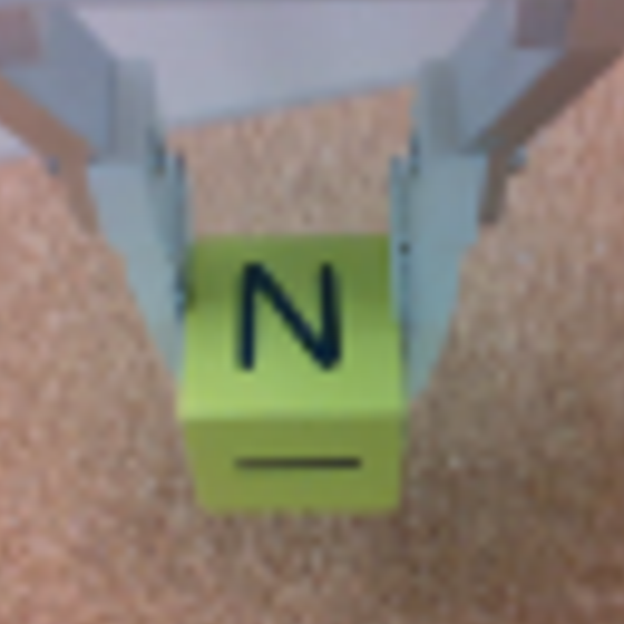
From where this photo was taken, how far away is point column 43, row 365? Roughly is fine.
The depth is 31 centimeters.
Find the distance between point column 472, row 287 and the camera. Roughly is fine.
32 centimeters, roughly.
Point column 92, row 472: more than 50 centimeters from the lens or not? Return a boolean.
False
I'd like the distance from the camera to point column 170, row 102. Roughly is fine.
That's 36 centimeters.
